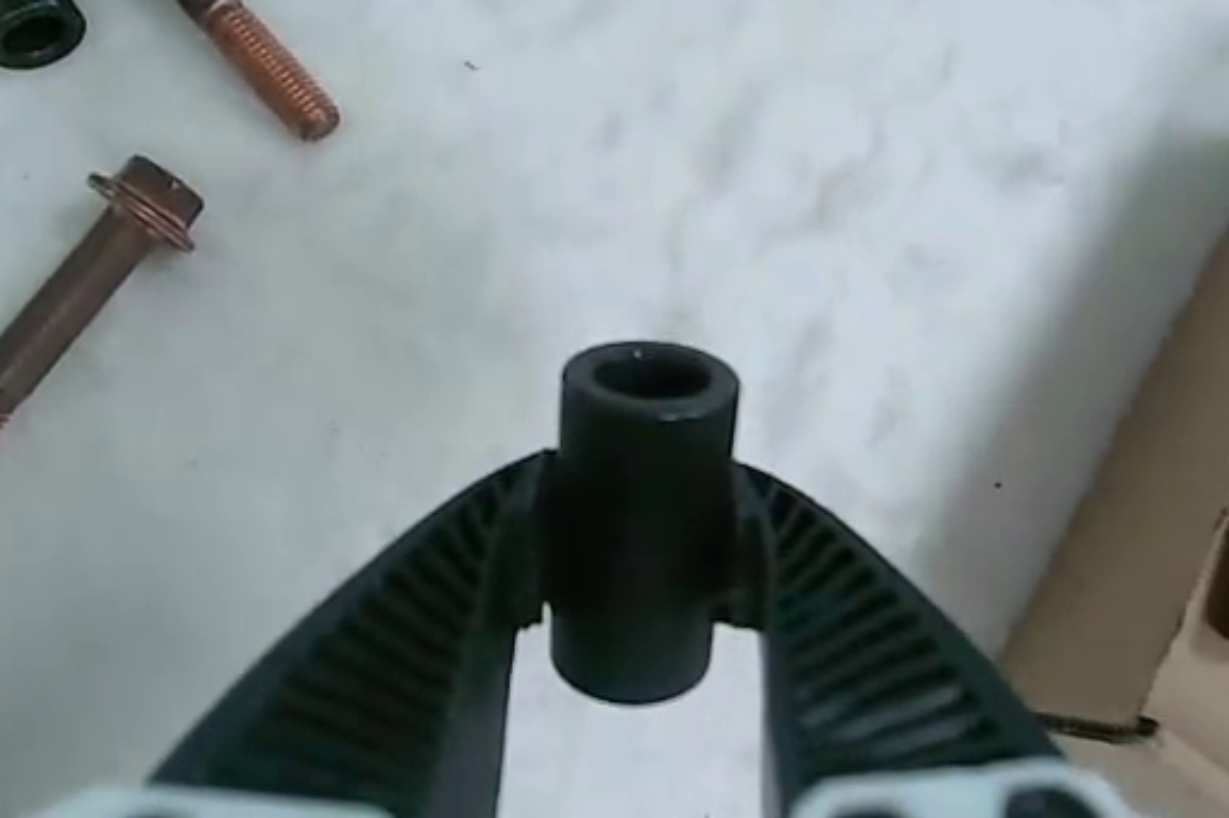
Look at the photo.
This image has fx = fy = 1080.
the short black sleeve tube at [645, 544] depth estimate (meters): 0.119
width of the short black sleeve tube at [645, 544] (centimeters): 2.2
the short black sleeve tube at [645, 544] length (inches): 1.7
